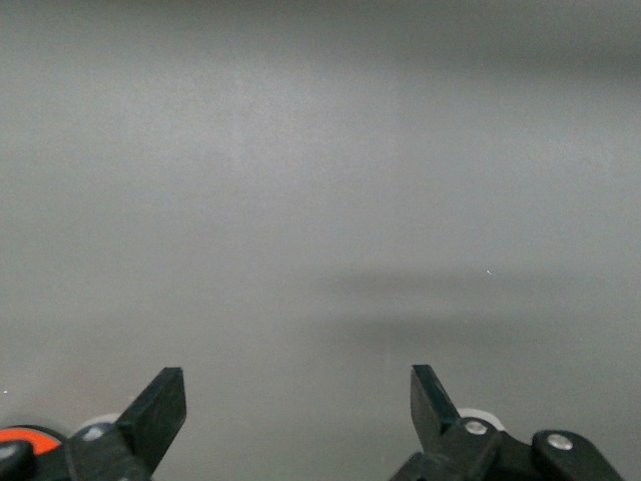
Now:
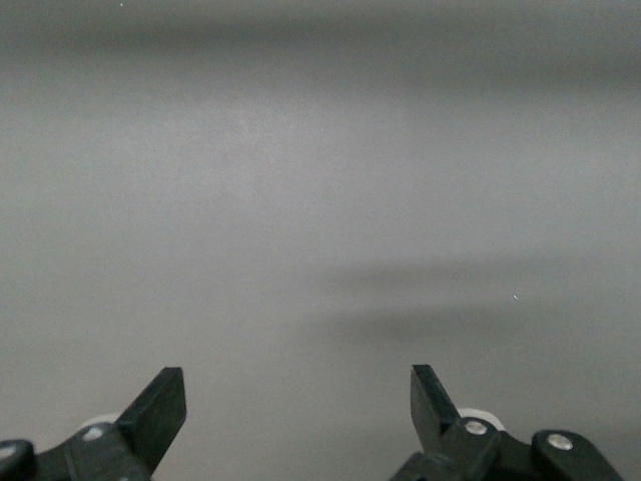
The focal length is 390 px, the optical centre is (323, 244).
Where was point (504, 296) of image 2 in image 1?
[479, 271]
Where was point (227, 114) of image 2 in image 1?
[224, 74]
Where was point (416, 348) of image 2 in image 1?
[391, 315]
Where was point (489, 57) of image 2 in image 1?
[482, 36]
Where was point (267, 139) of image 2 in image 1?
[262, 101]
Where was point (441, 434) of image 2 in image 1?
on the gripper
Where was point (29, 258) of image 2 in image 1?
[22, 201]
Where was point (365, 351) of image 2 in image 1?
[342, 315]
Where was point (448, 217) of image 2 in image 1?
[431, 191]
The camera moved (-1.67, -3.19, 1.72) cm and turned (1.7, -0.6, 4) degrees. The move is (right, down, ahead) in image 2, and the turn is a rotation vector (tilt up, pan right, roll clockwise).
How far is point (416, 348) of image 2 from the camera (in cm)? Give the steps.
In image 1: (391, 315)
Lens distortion: small
Without the rotation = (391, 315) rotated by (-1.7, 0.6, -4) degrees = (401, 322)
Parallax in y = 322 - 348 = -26 px
Pixels from centre = 322 - 244 = 78 px
Depth = (focal length * move down - pixels from centre * move ahead) / parallax = (390 * (-3.19) - 78 * 1.72) / (-26) = (-1244.1 - 134.16) / (-26) = -1378.26 / (-26) = 53.0 cm
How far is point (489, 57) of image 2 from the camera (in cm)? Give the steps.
In image 1: (482, 36)
Lens distortion: small
Without the rotation = (482, 36) rotated by (-1.7, 0.6, -4) degrees = (470, 39)
Parallax in x = 470 - 489 = -19 px
Pixels from centre = 470 - 323 = 147 px
Depth = (focal length * move right - pixels from centre * move ahead) / parallax = (390 * (-1.67) - 147 * 1.72) / (-19) = (-651.3 - 252.84) / (-19) = -904.14 / (-19) = 47.6 cm
